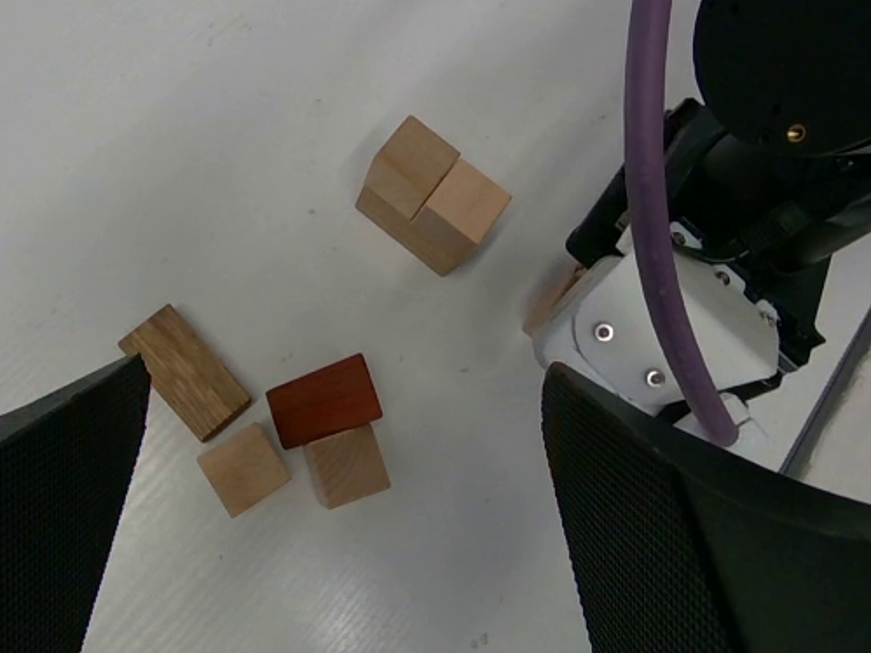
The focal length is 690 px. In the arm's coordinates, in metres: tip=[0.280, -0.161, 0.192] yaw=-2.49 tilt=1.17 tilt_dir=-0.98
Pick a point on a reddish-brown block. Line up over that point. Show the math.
Reddish-brown block: at (332, 400)
Spot straight below the gripper: (296, 433)
Gap right in the image ≈ 0.015 m
Gap up in the image ≈ 0.014 m
Image right, in the arm's axes = (cos(yaw), sin(yaw)) = (cos(-2.49), sin(-2.49)) = (-0.795, -0.606)
Image up, in the arm's axes = (-sin(yaw), cos(yaw)) = (0.606, -0.795)
Move = gap right · image right + gap up · image up = 0.015 · (-0.795, -0.606) + 0.014 · (0.606, -0.795) = (-0.003, -0.020) m
Target = tip + move = (0.280, -0.161) + (-0.003, -0.020) = (0.277, -0.181) m
Length of the move = √((-0.003)² + (-0.020)²) = 0.02022 m
Lined up already (within 0.02 m)? 0.02022 ≥ 0.02, so no
